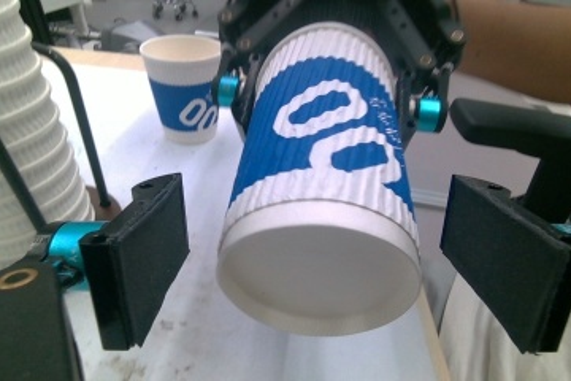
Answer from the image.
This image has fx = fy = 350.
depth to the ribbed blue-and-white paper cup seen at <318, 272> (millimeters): 97
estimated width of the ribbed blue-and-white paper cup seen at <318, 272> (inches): 2.1
